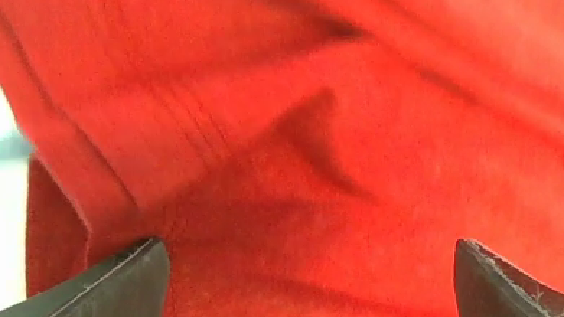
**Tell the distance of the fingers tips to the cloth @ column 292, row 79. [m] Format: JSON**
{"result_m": 0.048}

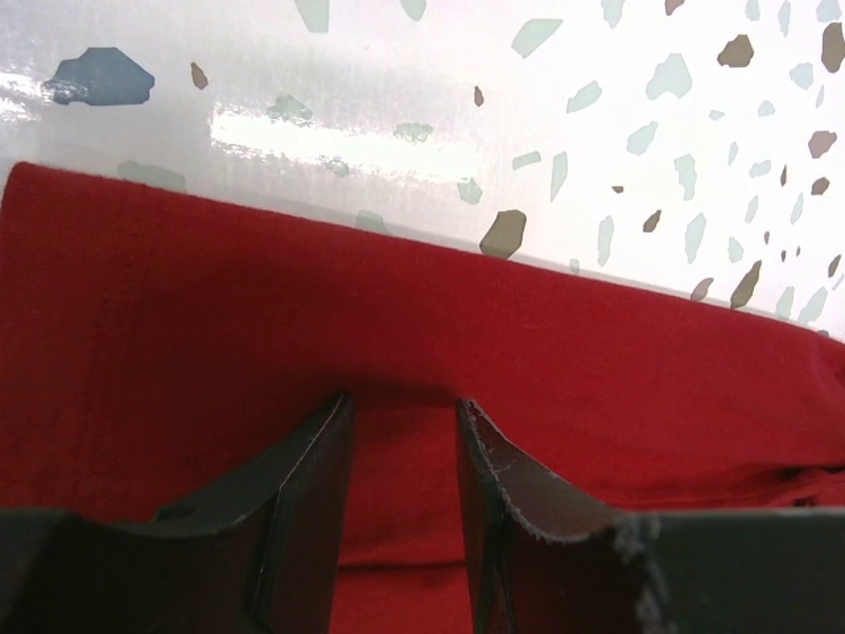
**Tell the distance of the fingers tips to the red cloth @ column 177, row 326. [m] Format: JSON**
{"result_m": 0.063}

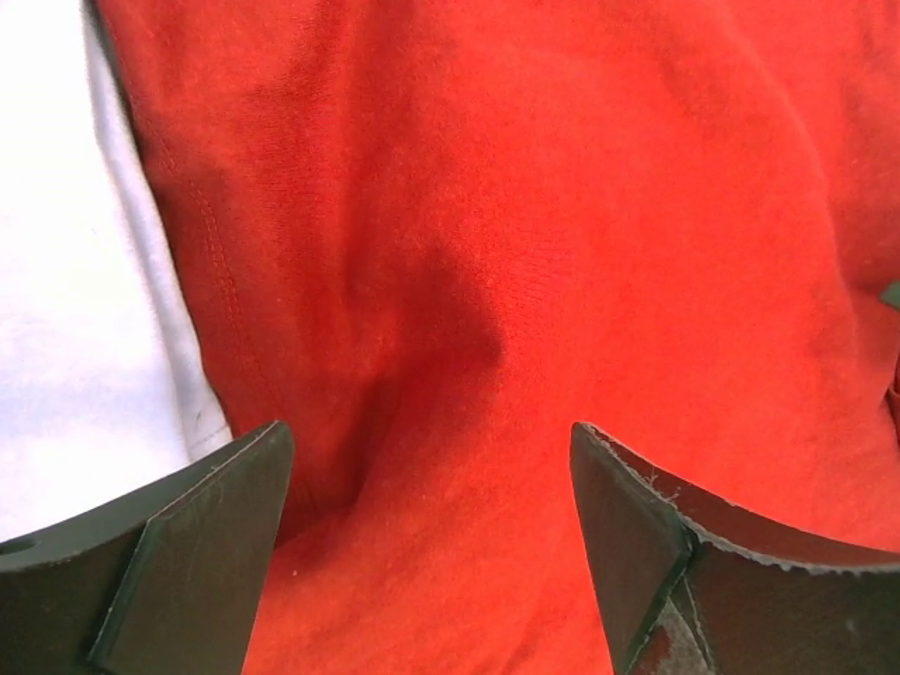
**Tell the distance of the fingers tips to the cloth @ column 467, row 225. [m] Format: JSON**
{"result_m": 0.108}

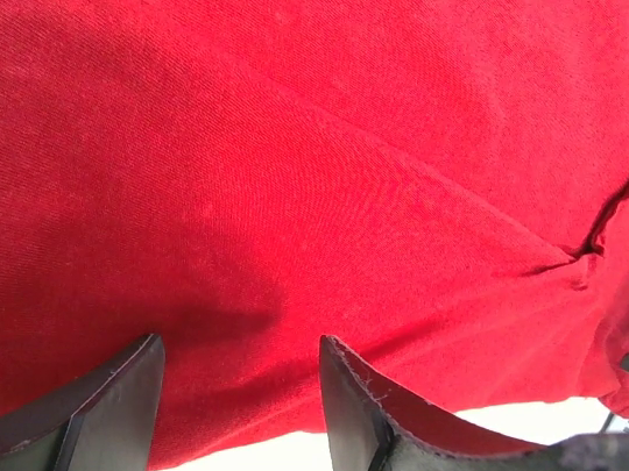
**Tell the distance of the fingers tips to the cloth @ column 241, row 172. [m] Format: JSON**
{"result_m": 0.055}

